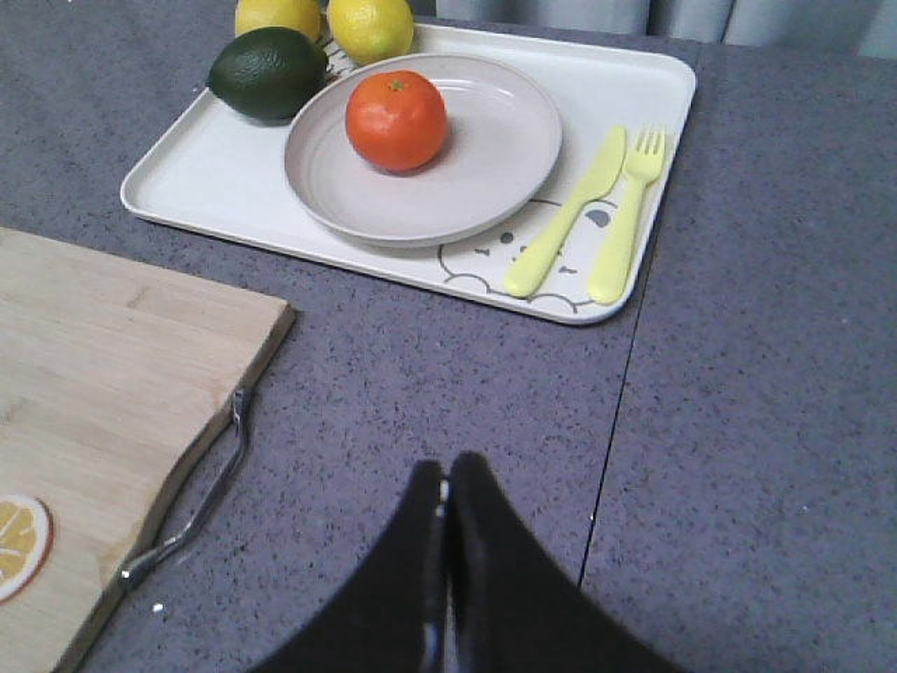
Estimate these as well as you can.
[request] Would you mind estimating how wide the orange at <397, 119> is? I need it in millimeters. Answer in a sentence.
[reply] For the orange at <397, 119>, the width is 70 millimetres.
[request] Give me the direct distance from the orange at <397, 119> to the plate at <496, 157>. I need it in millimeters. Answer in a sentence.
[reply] The direct distance between the orange at <397, 119> and the plate at <496, 157> works out to 84 millimetres.
